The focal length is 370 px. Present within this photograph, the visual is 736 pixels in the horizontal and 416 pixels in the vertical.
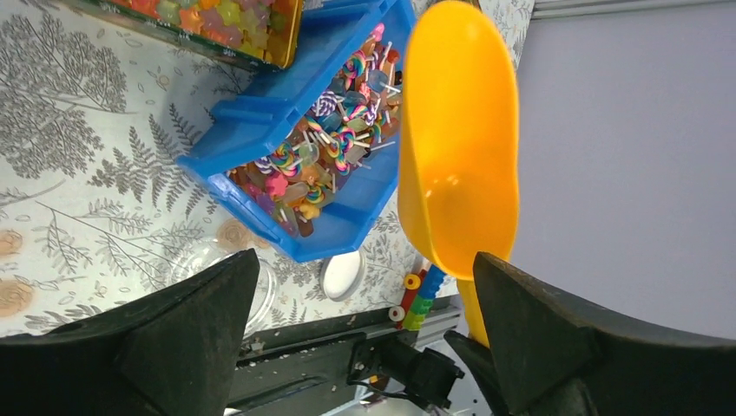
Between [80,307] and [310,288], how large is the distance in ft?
0.83

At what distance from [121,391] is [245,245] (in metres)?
0.34

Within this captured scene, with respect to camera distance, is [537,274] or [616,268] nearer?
[616,268]

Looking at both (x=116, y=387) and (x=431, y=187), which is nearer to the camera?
(x=116, y=387)

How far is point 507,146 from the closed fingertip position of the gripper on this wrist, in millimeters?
84

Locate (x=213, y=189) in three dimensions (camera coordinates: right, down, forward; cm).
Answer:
(-12.6, -1.8, 30.1)

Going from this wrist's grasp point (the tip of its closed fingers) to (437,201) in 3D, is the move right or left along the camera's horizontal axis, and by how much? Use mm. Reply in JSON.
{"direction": "right", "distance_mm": 37}

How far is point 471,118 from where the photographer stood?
0.561 ft

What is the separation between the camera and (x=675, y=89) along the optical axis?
706 millimetres

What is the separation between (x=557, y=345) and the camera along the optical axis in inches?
3.21

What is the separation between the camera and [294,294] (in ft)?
1.55

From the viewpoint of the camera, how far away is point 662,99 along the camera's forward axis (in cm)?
71.7

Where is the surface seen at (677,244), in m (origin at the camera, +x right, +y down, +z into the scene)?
(0.572, 0.061, 0.686)

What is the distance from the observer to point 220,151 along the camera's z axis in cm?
29.4

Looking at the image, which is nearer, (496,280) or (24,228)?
(496,280)

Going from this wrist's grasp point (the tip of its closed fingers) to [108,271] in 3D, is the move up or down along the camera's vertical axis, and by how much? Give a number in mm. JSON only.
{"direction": "down", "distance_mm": 30}

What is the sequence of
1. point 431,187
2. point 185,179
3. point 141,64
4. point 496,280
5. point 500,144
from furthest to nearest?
point 185,179, point 141,64, point 431,187, point 500,144, point 496,280

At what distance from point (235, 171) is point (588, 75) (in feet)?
2.63

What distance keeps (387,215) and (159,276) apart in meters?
0.34

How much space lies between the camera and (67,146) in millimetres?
264

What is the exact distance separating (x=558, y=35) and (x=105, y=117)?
0.91 m

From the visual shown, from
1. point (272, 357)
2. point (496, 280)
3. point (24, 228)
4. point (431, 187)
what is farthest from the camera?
point (272, 357)

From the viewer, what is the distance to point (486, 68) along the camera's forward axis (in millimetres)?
155

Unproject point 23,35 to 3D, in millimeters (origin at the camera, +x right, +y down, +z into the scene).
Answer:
(-220, -113, 236)

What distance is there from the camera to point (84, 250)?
0.940 feet

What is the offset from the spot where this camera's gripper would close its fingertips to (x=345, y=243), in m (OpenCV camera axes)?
(-0.021, 0.013, 0.217)

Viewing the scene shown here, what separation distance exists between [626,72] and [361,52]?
684 millimetres
